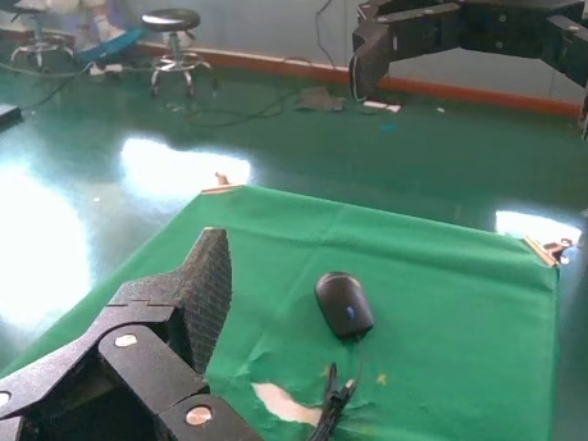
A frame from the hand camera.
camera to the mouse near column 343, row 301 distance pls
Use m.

Close to 0.716 metres.

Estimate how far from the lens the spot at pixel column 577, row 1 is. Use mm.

277 millimetres from the camera.

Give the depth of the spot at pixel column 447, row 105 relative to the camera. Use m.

Looks like 3.405 metres.

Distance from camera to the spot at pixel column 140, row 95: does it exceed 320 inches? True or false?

False.

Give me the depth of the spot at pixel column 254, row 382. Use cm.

That's 65.9 centimetres.

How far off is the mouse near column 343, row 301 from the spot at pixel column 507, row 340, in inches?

Close to 8.5 inches.

